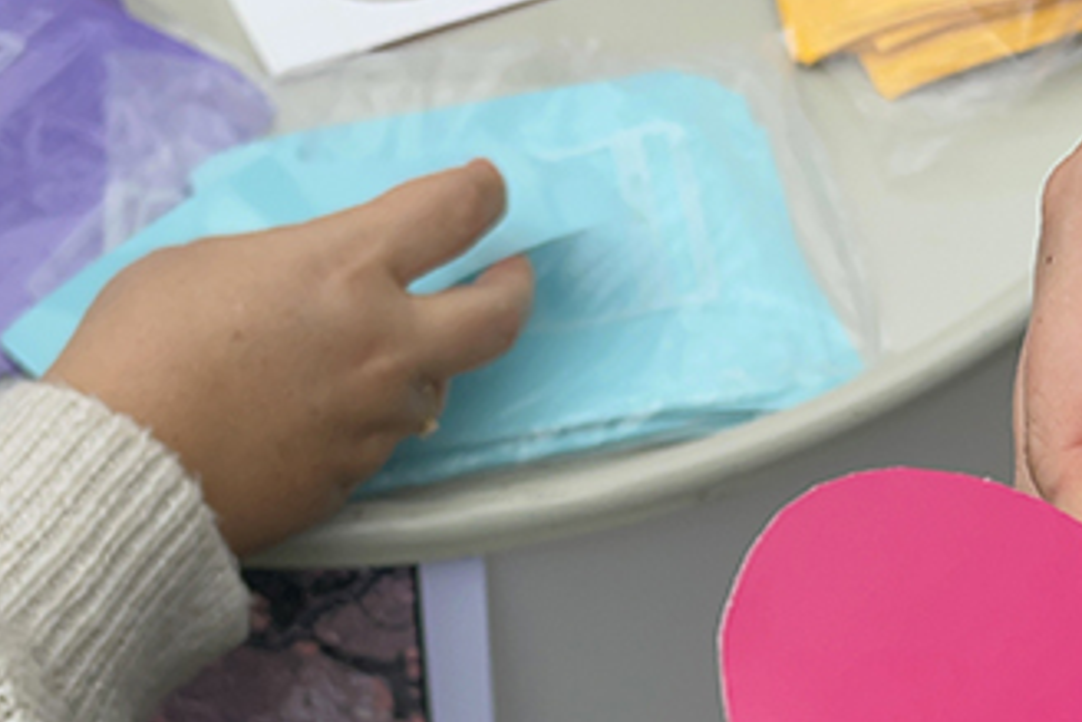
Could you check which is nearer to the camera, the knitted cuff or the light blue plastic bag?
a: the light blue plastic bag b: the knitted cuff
b
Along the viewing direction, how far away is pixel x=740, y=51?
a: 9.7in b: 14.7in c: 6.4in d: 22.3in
d
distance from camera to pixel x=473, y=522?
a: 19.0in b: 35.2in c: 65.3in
a
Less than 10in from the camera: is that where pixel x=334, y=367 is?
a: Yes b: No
b
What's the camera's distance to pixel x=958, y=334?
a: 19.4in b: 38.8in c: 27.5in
a
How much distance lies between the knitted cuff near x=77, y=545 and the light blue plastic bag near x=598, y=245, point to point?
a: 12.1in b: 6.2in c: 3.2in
b
